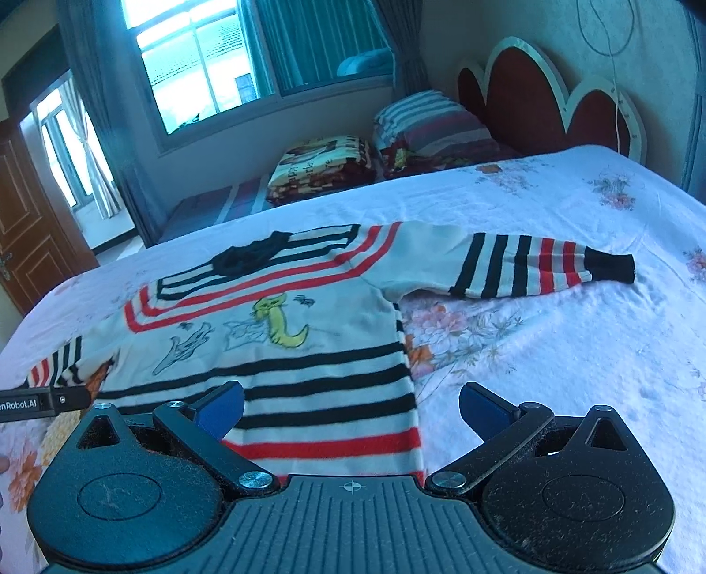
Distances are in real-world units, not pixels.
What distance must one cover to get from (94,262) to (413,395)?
3049 mm

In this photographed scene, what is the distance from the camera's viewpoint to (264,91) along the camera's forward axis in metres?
1.791

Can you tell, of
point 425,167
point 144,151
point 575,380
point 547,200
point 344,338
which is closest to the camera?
point 575,380

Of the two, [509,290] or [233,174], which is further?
[233,174]

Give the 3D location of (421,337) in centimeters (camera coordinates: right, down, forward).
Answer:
(7.6, 3.5, 35.8)

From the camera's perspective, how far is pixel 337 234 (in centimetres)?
55.3

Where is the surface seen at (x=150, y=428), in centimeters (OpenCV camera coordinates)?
(-5.6, 3.4, 7.5)

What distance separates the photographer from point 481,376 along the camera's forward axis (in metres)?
0.301

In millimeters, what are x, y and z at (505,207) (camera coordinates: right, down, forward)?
(277, -176, 533)

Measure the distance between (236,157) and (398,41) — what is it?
125.8 centimetres

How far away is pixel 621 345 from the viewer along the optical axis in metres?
0.276

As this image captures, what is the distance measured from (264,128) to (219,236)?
4.854 ft

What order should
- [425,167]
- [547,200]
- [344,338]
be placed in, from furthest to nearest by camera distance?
[425,167], [547,200], [344,338]

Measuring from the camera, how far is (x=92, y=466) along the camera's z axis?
4.8cm

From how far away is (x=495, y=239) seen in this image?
460mm

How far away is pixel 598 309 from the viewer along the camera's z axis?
1.051 feet

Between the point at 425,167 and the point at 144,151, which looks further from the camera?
the point at 144,151

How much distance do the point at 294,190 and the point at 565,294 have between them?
1311 mm

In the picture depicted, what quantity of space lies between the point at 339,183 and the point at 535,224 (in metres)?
1.088

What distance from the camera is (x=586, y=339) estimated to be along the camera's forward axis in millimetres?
297

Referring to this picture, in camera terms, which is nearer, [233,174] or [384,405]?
[384,405]

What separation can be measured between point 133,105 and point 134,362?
2.066 metres

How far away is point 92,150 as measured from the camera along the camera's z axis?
2.702m
